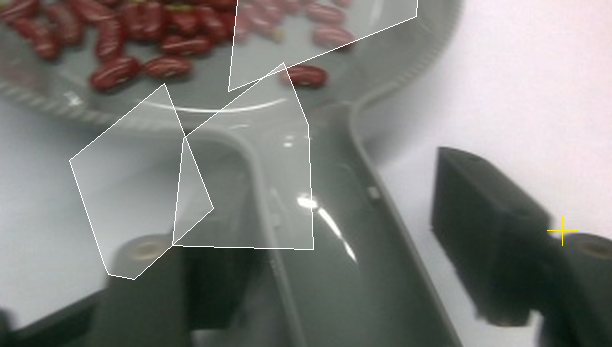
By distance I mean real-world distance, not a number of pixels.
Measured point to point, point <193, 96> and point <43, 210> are 6 cm apart.
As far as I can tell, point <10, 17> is 12 cm from the camera.
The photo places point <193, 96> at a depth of 13 cm.
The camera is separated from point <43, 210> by 11 cm.
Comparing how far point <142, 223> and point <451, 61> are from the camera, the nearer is point <142, 223>.
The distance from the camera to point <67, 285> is 11 cm.
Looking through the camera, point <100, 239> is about 12 cm away.
